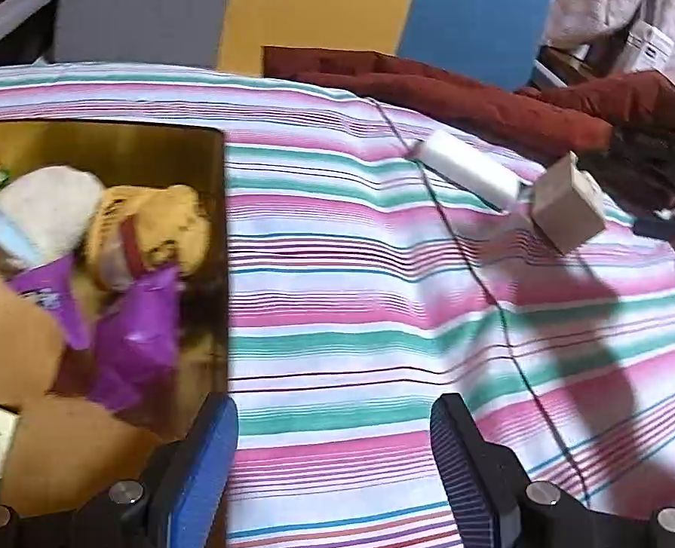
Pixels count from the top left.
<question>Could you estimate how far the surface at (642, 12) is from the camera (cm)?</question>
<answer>That's 101.6 cm.</answer>
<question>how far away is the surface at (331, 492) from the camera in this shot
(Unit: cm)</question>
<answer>Close to 18.6 cm.</answer>
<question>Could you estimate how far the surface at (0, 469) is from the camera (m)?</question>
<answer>Roughly 0.115 m.</answer>
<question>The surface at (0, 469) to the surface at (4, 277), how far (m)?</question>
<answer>That's roughly 0.116 m.</answer>
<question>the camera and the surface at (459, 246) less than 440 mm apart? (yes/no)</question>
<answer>yes</answer>
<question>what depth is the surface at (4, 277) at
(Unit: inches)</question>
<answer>Maybe 7.6 in.</answer>
